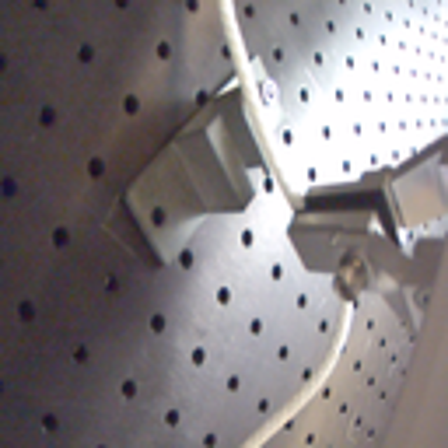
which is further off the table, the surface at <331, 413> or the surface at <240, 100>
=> The surface at <240, 100>
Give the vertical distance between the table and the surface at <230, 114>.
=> 0.8 inches
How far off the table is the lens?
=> 5.4 inches
